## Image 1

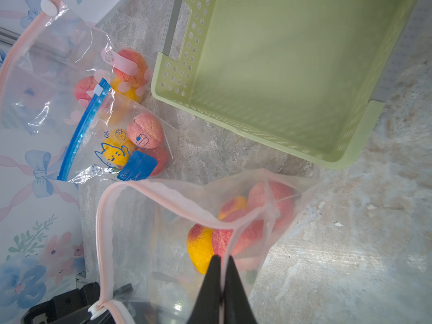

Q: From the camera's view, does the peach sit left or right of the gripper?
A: Left
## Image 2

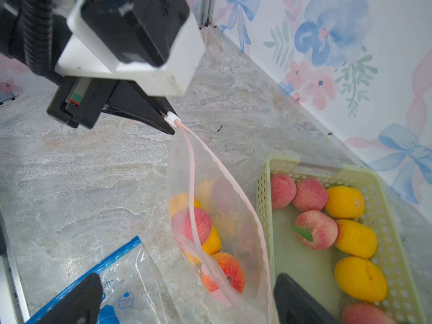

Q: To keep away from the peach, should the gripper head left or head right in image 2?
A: Left
